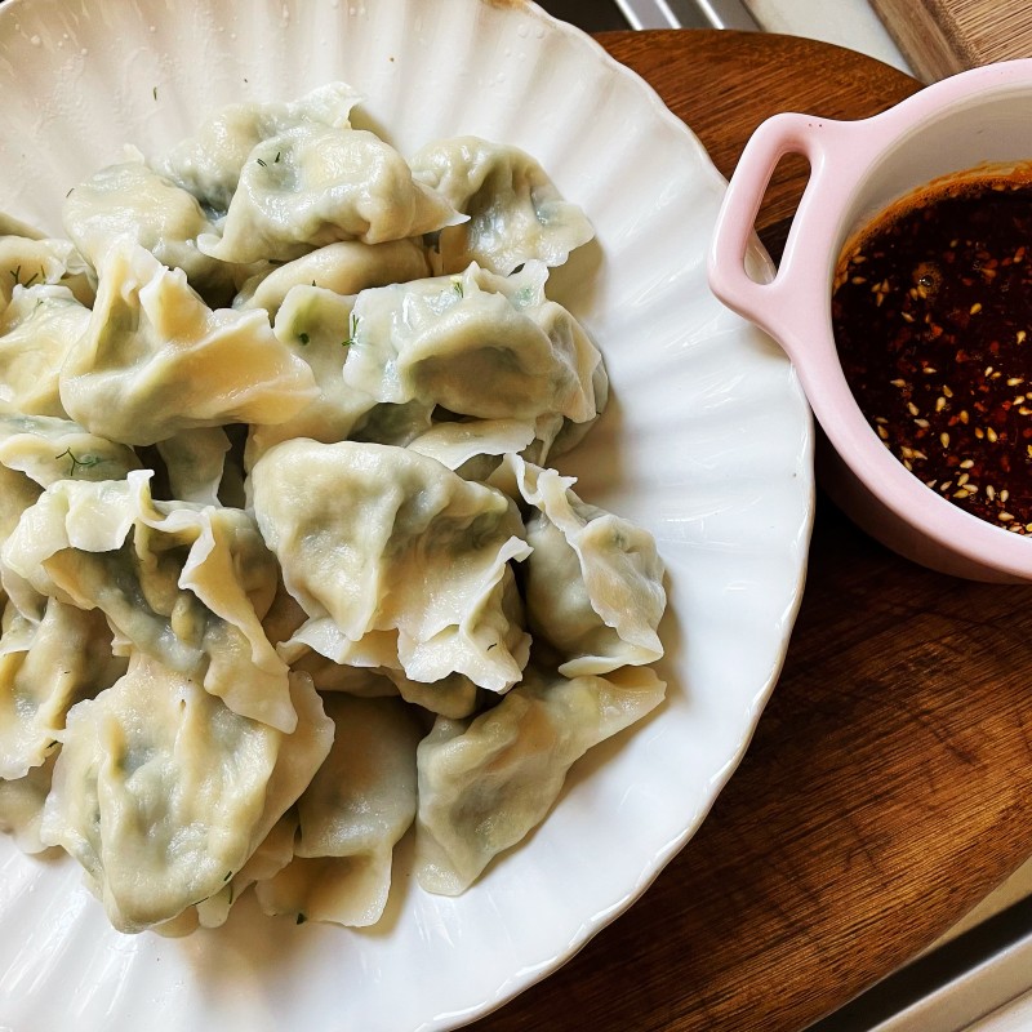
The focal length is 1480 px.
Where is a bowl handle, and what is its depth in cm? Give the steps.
Position in the image: (744, 207)
Opposite edges: (755, 320), (814, 119)
Size in the image = √((814 - 755)² + (320 - 119)²) = 209 px
Real size ≈ 4.9 cm
Depth = focal length · real size / size in the image = 1480 · 4.9 / 209 = 34.7 cm
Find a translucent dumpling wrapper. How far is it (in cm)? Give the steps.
Position in the image: (173, 790)
Opposite edges: (70, 852), (317, 699)
Size in the image = √((317 - 70)² + (852 - 699)²) = 291 px
Real size ≈ 6.7 cm
Depth = focal length · real size / size in the image = 1480 · 6.7 / 291 = 34.1 cm
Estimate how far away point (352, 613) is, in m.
0.338
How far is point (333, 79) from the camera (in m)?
0.398
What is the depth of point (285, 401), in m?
0.344
